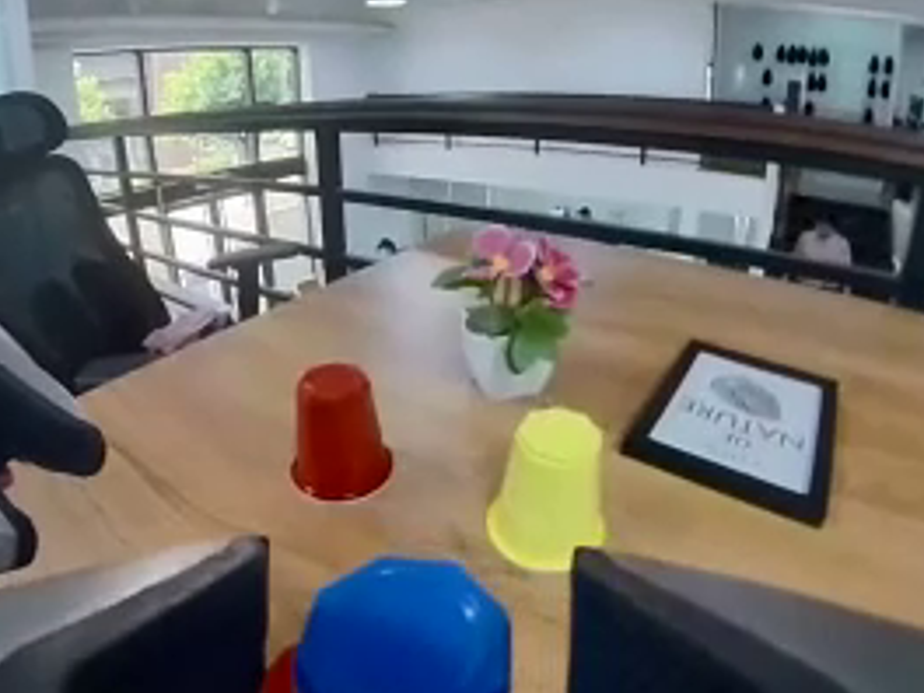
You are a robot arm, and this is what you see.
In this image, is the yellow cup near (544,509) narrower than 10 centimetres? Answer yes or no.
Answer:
Yes
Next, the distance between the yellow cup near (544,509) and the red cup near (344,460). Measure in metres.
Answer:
Around 0.132 metres, point to point.
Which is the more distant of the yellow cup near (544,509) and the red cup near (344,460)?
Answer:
My answer is the red cup.
